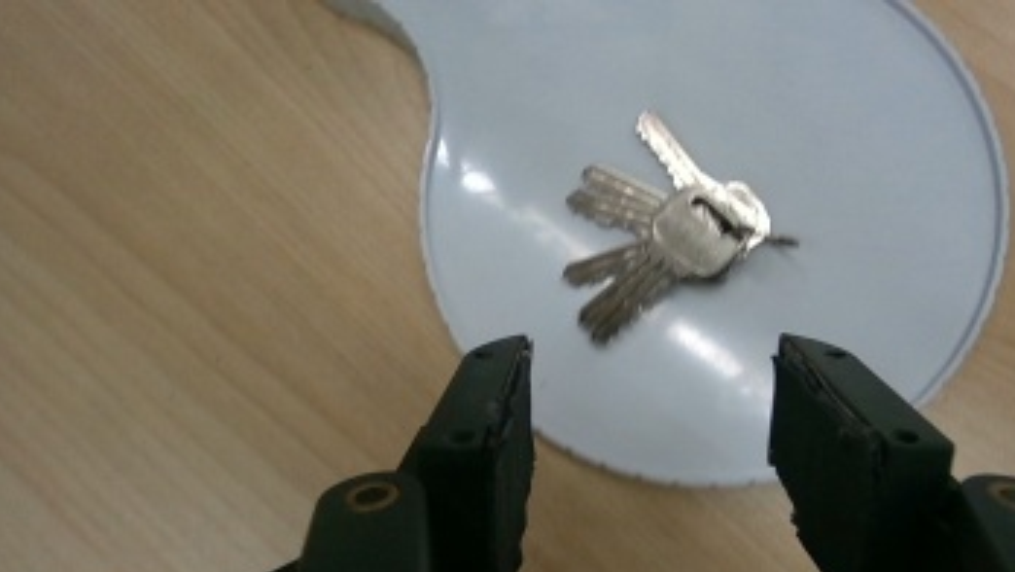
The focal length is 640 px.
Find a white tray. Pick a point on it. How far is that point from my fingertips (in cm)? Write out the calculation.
Where the fingertips would meet: at (650, 386), depth ≈ 11.2 cm
White tray: at (873, 132), depth ≈ 18.7 cm
Ahead = object depth - fingertip depth = 18.7 - 11.2 = 7.5 cm
Right of the fingertips ≈ 7.2 cm
Down from the fingertips ≈ -7.1 cm
Distance = √(ahead² + right² + down²) = √(7.5² + 7.2² + (-7.1)²) = 12.6 cm
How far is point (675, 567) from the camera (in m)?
0.179
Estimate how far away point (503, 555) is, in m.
0.077
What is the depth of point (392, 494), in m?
0.069
